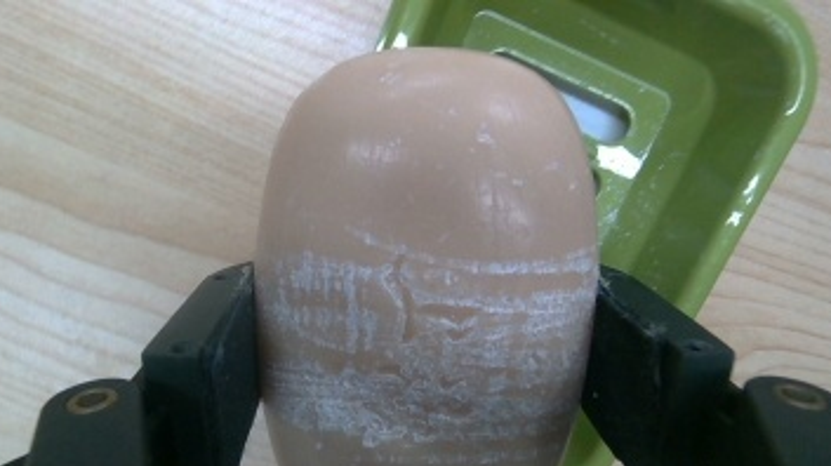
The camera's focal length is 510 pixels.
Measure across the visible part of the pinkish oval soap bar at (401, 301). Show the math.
Actual size ≈ 4.7 cm
Opposite edges: (257, 301), (592, 301)
Size in pixels = 592 - 257 = 335 px
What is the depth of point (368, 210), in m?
0.063
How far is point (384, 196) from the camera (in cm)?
6.2
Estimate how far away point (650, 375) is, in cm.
6.8
